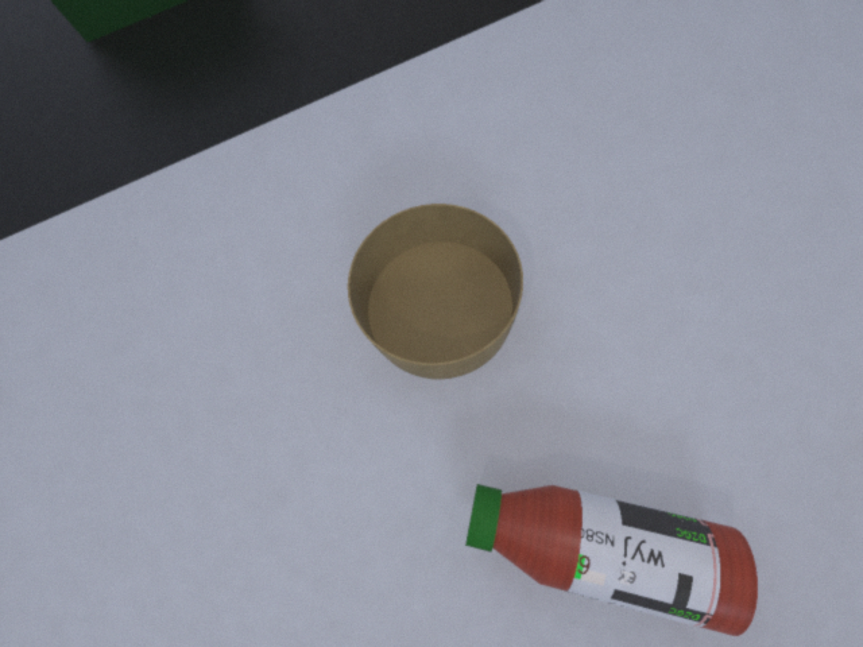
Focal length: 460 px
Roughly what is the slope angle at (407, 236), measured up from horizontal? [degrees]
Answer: About 87°
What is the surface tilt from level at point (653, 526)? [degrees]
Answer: About 41°
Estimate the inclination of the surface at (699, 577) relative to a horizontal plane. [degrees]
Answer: About 3°
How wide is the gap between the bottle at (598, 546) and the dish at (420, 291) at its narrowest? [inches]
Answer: About 2.4 in
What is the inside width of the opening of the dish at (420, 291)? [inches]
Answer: About 3.8 in
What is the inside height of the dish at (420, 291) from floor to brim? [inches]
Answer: About 1.6 in
